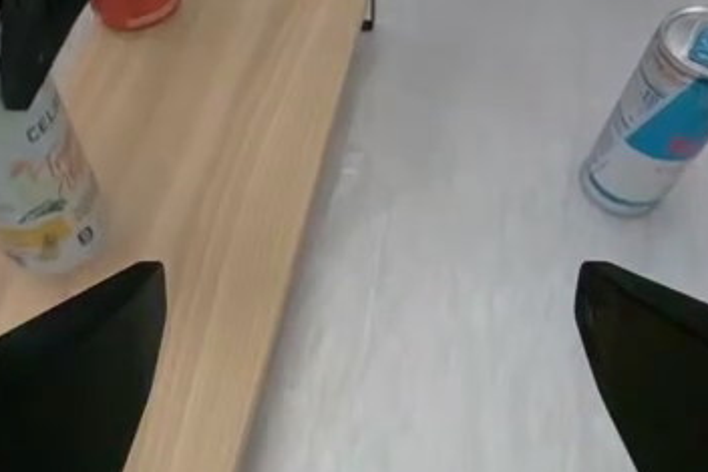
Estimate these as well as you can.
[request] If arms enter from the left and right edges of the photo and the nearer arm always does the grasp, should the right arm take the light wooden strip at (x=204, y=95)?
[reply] no
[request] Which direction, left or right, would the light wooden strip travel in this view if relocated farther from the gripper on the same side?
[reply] left
